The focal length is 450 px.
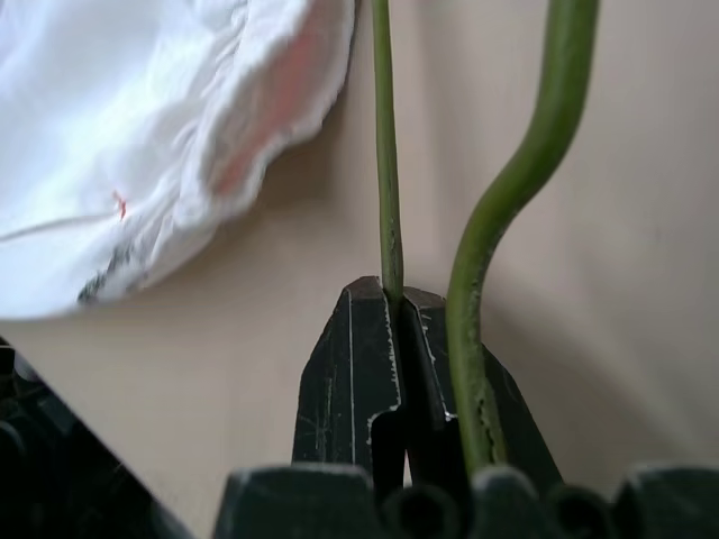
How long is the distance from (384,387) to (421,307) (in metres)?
0.019

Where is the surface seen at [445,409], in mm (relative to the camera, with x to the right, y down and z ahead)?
(12, 19, 59)

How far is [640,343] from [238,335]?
0.103 meters

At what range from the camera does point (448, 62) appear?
11.2 cm

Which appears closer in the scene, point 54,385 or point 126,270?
point 126,270

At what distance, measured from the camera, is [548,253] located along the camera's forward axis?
100 mm

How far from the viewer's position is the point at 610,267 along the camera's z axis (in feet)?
0.309

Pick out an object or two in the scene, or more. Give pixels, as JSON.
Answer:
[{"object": "pinched wire", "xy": [382, 147]}, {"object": "waistband", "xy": [147, 125]}]

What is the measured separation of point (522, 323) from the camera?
101mm

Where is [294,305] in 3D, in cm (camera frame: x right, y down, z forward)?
(-1.6, 1.0, 12.1)

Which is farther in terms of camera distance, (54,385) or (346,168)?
(54,385)

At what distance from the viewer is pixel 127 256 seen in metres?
0.105

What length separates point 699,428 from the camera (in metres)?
0.086

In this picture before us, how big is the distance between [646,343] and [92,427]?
0.191 metres

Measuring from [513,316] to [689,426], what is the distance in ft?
0.128

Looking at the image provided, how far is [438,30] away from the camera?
11.4cm

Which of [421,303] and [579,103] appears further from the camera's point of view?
[421,303]

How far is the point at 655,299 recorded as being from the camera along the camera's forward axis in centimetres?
9.0
